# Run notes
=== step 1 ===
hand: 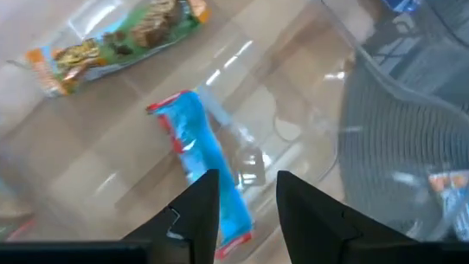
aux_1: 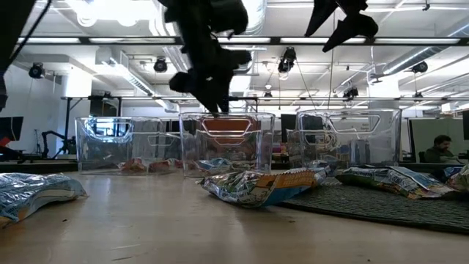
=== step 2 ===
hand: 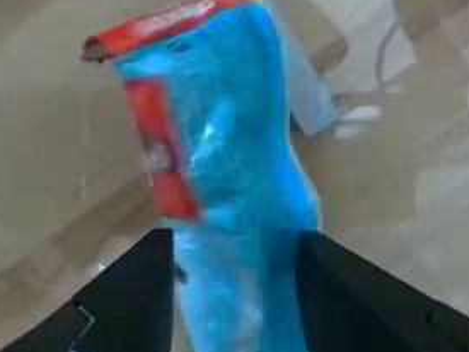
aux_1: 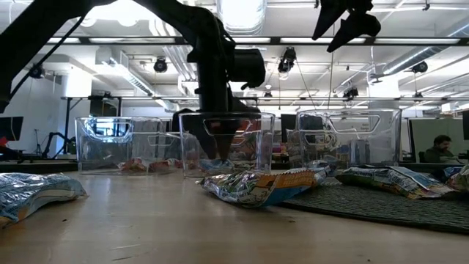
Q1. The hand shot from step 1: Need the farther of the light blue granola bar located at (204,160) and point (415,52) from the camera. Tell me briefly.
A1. My answer is point (415,52).

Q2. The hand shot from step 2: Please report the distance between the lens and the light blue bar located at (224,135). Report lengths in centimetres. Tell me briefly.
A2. Roughly 10.3 cm from the viewpoint.

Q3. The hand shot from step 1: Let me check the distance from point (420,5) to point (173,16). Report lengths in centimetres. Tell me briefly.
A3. The distance is about 21.7 cm.

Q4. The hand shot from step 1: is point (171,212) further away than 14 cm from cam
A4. No

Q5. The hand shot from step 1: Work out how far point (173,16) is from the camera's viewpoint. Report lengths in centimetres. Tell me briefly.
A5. Looks like 20.3 cm.

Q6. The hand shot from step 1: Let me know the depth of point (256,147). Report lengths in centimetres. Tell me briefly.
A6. 22.9 cm.

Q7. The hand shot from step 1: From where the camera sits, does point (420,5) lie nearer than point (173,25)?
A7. No

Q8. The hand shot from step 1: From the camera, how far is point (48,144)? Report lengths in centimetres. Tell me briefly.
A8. About 20.5 cm from the camera.

